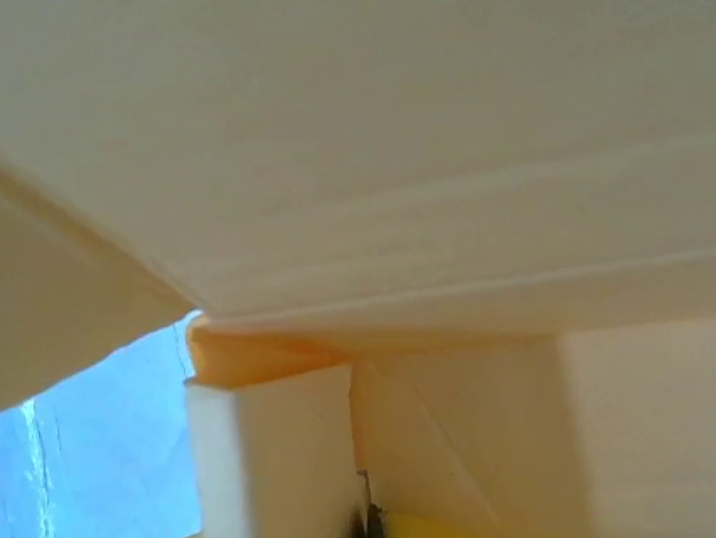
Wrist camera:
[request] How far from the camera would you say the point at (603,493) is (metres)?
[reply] 0.080 m, roughly.
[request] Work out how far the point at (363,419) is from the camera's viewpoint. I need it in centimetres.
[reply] Around 8.9 cm.
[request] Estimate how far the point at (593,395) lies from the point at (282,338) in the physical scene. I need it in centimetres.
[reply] Roughly 3.9 cm.
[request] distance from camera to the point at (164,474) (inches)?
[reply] 4.2 in from the camera.
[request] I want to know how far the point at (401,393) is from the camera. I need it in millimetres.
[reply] The point at (401,393) sits about 87 mm away.
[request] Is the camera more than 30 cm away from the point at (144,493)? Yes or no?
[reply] No.
